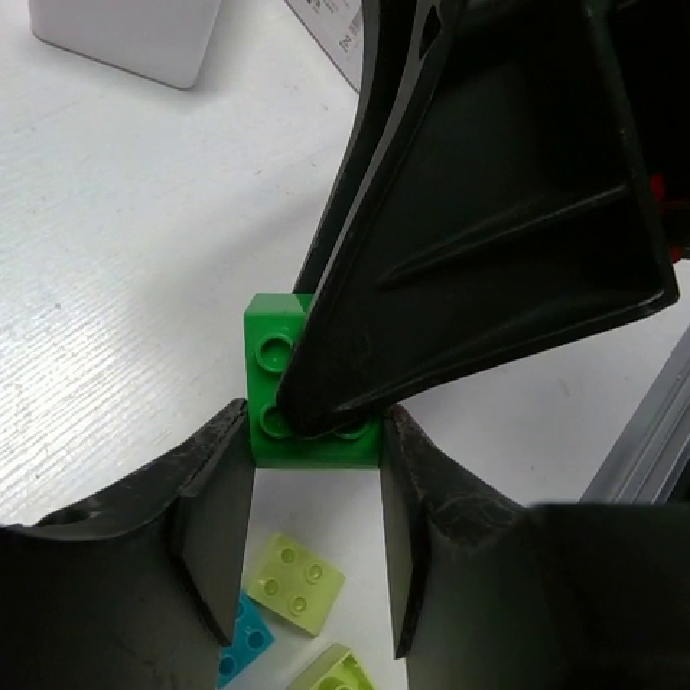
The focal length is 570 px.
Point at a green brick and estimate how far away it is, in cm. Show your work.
Location: (296, 583)
Endpoints: (278, 614), (314, 553)
Span in the image = √((314 − 278)² + (614 − 553)²) = 71 px
Actual span ≈ 3.2 cm
Depth = focal length × actual span / span in the image = 570 × 3.2 / 71 = 25.7 cm
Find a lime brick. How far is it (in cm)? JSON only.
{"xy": [335, 663], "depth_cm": 26.5}
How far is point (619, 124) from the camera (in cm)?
9.6
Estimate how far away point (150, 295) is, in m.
0.299
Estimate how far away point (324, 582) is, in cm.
27.6
